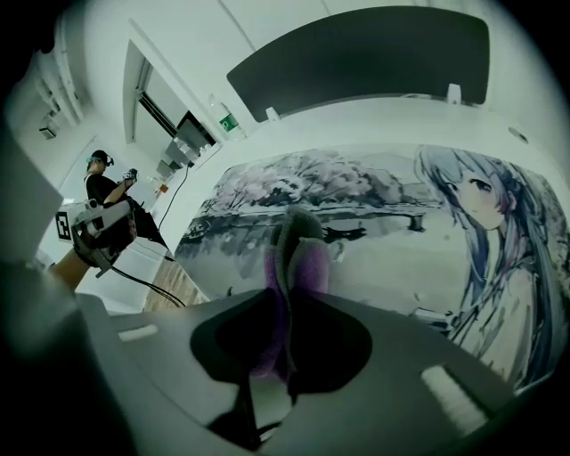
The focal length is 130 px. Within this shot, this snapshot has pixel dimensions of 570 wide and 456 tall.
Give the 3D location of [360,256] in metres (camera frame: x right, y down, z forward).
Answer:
(0.068, 0.032, 0.114)

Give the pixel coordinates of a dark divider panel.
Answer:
[365, 53]

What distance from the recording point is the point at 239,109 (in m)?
0.545

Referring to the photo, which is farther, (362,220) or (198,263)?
(198,263)

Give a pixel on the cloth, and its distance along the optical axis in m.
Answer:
(298, 246), 0.108 m

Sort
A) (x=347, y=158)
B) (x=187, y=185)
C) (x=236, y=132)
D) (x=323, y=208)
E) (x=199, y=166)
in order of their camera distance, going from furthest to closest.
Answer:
1. (x=199, y=166)
2. (x=187, y=185)
3. (x=236, y=132)
4. (x=347, y=158)
5. (x=323, y=208)

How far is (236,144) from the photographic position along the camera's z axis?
1.692 feet

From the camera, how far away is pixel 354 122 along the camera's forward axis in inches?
9.16

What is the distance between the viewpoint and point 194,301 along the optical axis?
1.189m

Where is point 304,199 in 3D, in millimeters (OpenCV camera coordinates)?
(24, -31, 180)

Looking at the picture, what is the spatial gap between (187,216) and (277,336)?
400 mm

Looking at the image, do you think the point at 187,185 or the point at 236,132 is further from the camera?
the point at 187,185

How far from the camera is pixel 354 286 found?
4.07 inches

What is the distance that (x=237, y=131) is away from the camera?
46.2cm

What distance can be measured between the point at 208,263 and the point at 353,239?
0.708 feet

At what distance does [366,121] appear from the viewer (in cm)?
21.9

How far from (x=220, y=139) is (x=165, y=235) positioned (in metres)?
0.688

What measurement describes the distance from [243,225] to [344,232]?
148 millimetres

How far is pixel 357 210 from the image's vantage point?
0.138 m
